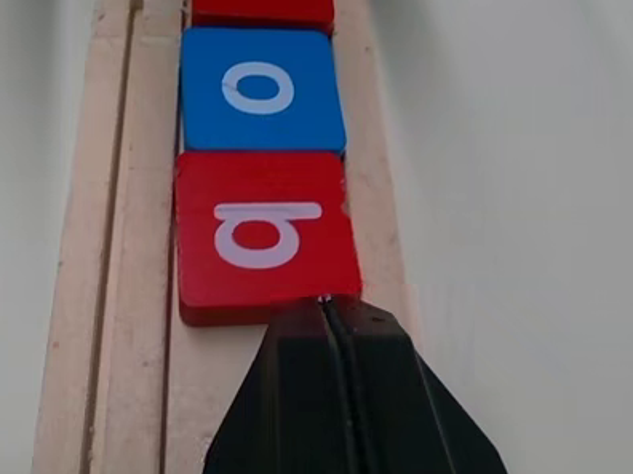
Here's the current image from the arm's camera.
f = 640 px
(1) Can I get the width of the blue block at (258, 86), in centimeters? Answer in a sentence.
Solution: The blue block at (258, 86) has a width of 2.7 cm.
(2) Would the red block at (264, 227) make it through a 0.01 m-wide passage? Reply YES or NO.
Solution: NO
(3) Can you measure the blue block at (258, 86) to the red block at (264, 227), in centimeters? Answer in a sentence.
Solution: The segment joining the blue block at (258, 86) and the red block at (264, 227) has a length of 2.7 cm.
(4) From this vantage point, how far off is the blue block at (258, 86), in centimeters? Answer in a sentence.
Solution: The blue block at (258, 86) lies at roughly 11.0 cm from the camera.
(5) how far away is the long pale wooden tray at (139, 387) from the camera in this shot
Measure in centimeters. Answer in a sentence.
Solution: The estimated depth of the long pale wooden tray at (139, 387) from the camera is 9.1 cm.
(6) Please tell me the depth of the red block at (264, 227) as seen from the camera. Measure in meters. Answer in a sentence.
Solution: The red block at (264, 227) sits 0.098 m from the camera.
